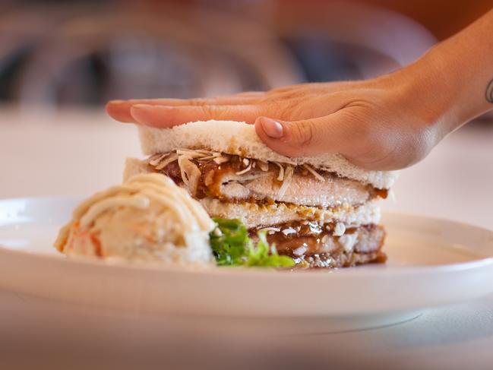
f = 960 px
Input: Can u tell how long the white bread slice at (251, 148) is
Measure in cm. Reply in plain English.
Output: 12.2 cm.
Input: Say which is more distant from the camera: the mayonnaise swirl at (143, 200) or the sandwich at (274, 191). Reply in plain English.
Output: The sandwich is further.
Input: Tell me how long the sandwich at (274, 191) is, end to end. Measure in cm. Reply in plain English.
Output: 12.5 cm.
Input: Measure the straight-line distance from the sandwich at (274, 191) to the mayonnaise swirl at (143, 200). Measure in cm. Reply in plain English.
Output: I'd say 10.3 cm.
